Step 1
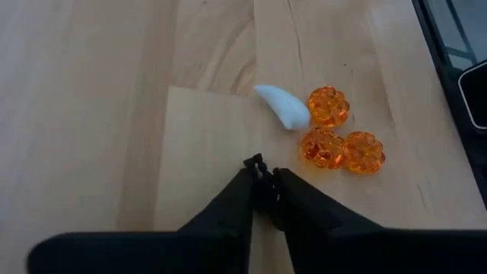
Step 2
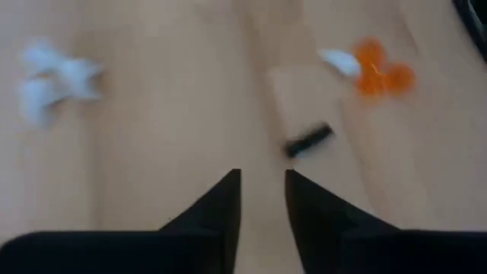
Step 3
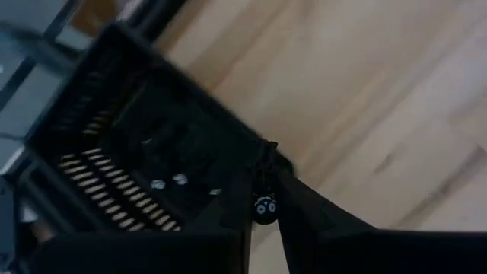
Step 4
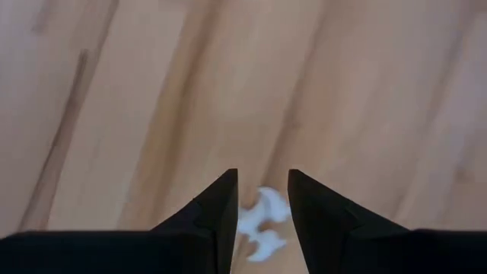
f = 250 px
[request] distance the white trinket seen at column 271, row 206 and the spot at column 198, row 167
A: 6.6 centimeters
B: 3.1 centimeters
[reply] A
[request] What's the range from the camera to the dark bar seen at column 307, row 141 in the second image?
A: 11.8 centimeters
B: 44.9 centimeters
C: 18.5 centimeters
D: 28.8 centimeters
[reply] C
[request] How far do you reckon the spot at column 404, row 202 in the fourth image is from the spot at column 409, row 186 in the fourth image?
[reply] 1.6 centimeters
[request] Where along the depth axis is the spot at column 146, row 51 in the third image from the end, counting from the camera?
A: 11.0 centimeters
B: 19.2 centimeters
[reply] B
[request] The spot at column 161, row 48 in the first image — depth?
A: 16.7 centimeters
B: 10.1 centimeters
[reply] B
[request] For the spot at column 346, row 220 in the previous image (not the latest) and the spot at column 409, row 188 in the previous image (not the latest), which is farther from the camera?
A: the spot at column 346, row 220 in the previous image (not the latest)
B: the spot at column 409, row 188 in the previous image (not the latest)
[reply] B
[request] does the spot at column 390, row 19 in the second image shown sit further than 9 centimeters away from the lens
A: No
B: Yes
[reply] B
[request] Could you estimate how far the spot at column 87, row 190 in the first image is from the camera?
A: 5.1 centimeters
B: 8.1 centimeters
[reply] B
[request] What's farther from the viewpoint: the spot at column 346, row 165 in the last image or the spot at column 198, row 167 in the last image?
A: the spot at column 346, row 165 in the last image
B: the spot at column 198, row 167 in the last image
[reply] A
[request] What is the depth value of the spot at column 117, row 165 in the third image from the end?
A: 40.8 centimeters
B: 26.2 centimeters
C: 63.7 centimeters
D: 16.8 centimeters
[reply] D
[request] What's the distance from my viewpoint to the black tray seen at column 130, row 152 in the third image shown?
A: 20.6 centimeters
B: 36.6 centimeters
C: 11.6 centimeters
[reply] A
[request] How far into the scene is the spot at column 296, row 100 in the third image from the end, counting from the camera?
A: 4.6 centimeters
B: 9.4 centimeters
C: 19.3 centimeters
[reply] C
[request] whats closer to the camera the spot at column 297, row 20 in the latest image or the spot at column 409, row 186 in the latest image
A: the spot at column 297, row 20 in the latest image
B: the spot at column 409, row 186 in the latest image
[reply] A
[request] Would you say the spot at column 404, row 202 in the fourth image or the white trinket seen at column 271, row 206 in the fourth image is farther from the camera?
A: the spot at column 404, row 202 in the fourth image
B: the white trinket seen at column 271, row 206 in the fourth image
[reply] A
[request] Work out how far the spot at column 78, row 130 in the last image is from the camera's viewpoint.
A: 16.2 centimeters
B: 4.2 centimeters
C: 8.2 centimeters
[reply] A
